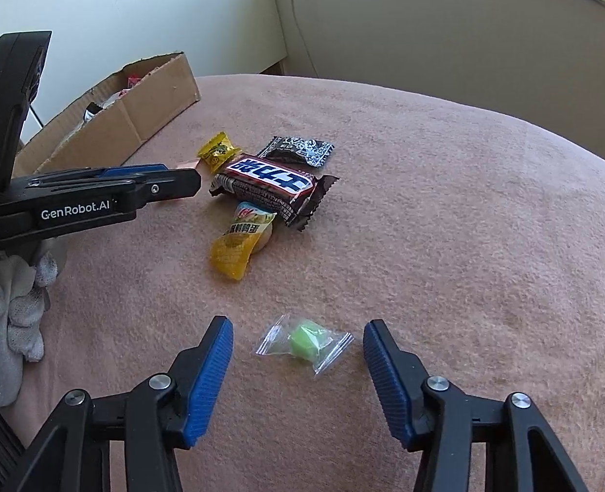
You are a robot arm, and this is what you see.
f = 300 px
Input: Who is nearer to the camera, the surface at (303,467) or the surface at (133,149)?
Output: The surface at (303,467)
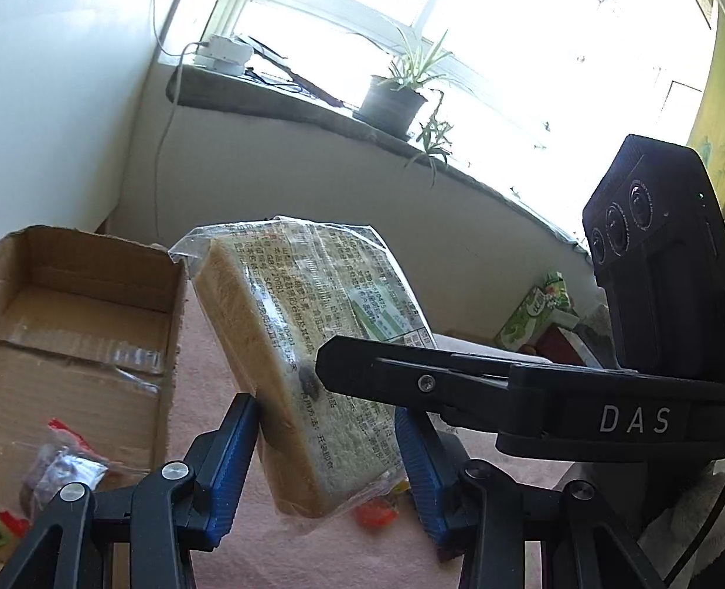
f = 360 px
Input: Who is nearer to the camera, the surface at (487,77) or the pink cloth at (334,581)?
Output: The pink cloth at (334,581)
